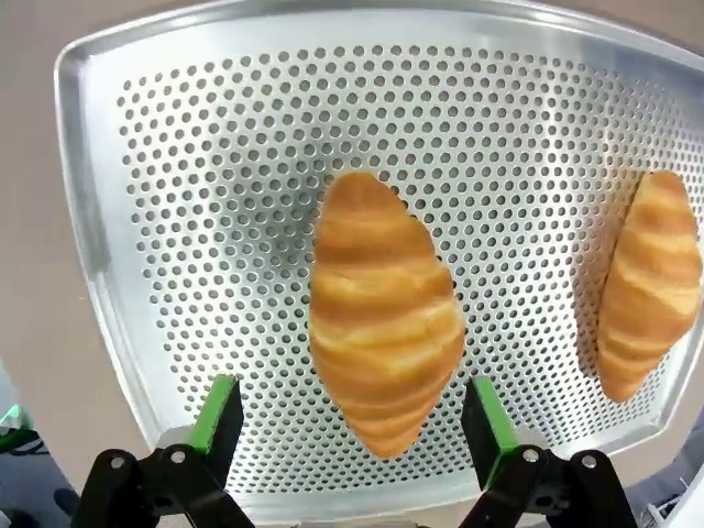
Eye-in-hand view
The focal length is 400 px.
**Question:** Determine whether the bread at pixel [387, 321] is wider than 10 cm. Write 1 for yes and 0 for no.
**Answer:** 0

